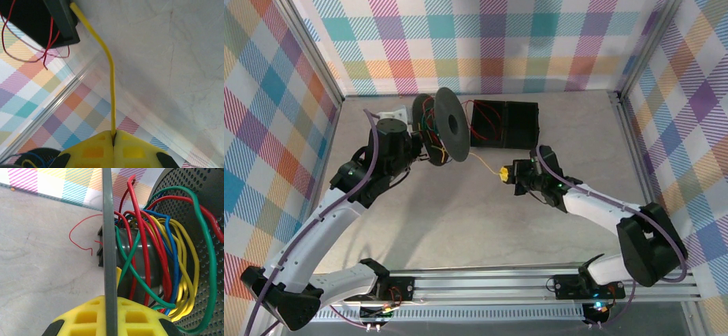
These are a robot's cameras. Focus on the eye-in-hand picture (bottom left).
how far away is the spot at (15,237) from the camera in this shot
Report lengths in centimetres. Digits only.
40
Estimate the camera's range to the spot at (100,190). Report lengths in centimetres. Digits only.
54
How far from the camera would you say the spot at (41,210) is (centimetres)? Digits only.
48
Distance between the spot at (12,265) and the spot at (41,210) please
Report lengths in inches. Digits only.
9
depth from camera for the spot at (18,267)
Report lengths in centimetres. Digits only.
36
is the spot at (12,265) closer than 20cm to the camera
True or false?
False.
